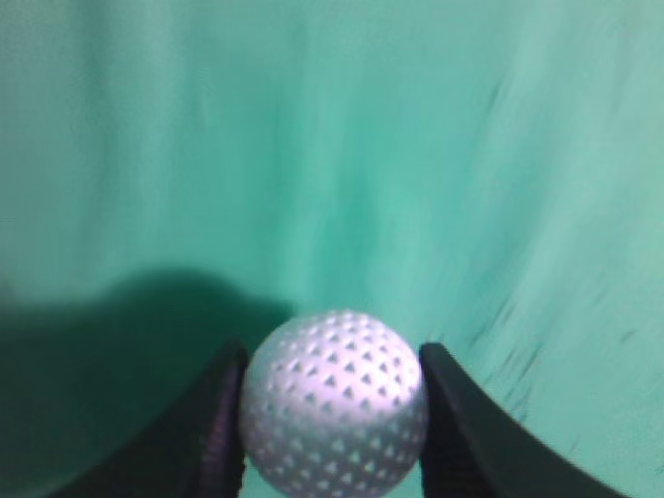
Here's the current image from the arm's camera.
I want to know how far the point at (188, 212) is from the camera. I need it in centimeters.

16.8

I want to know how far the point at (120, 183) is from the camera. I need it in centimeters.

16.6

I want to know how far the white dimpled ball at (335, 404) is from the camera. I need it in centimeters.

9.2

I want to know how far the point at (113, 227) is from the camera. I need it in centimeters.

16.9

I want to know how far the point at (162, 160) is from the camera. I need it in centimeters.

16.4

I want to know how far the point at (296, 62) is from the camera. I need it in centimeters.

15.7

